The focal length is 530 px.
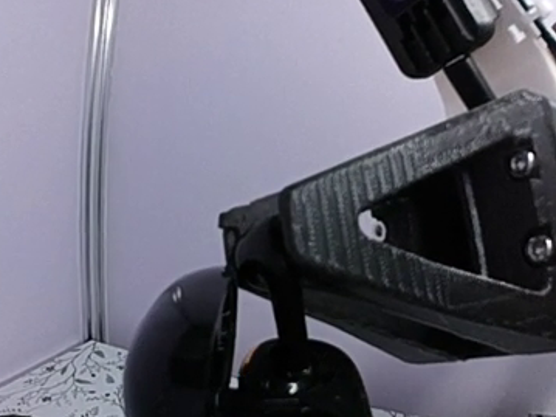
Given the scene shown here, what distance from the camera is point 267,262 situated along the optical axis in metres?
0.098

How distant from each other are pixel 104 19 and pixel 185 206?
345 millimetres

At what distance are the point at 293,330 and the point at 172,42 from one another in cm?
76.1

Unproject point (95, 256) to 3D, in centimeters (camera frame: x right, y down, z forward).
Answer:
(-31.3, 8.0, 86.6)

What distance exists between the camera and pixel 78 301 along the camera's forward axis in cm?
85.6

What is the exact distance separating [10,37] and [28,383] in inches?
19.10

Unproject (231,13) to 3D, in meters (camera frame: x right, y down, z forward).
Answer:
(-0.070, -0.289, 0.747)

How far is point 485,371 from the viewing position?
0.675m

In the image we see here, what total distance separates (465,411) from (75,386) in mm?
557

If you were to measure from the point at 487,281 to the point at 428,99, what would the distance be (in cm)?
60.0

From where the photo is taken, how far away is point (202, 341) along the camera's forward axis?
0.082 m

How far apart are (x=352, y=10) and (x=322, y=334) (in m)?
0.457

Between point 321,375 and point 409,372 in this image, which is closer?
point 321,375

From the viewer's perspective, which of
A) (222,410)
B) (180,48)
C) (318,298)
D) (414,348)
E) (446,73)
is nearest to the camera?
(222,410)

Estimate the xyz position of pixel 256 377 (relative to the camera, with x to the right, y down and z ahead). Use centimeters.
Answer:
(-0.4, 2.9, 8.8)

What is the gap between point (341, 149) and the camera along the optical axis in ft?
2.336

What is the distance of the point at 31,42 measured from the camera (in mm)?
690

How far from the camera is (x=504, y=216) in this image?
0.119m

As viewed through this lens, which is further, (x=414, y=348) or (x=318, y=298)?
(x=414, y=348)

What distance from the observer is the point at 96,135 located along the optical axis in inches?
32.94

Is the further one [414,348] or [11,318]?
[11,318]

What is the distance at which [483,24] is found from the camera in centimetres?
14.4

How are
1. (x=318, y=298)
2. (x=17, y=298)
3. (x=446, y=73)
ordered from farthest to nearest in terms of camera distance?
(x=17, y=298), (x=446, y=73), (x=318, y=298)
